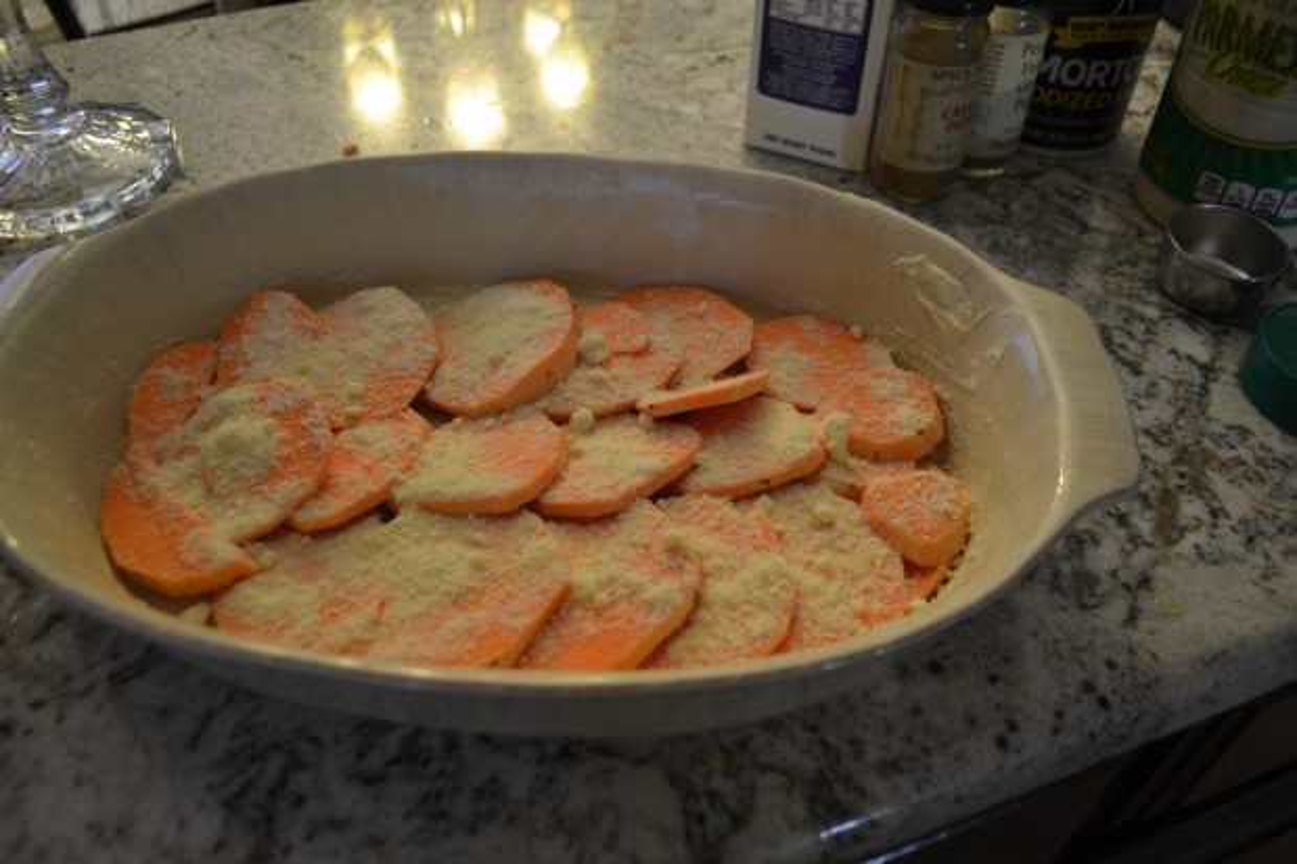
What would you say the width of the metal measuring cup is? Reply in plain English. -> It measures about 0.054 m.
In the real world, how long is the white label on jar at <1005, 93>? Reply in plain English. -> I make the white label on jar at <1005, 93> about 0.057 m.
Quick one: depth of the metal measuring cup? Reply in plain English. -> 0.593 m.
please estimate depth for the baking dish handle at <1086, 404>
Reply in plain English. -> 0.439 m, roughly.
